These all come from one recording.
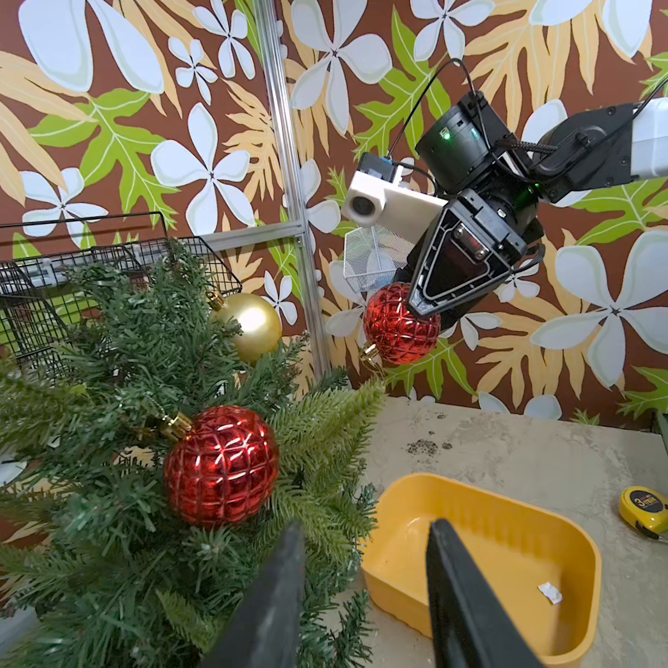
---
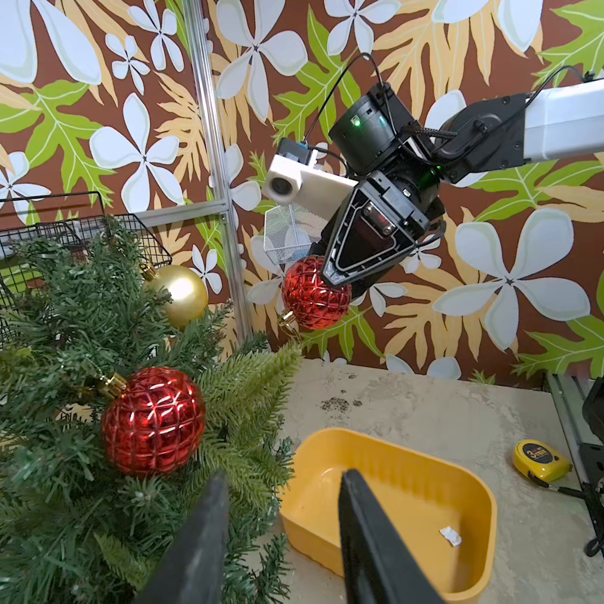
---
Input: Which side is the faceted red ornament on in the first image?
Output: left
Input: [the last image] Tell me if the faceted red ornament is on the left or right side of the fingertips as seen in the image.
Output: left
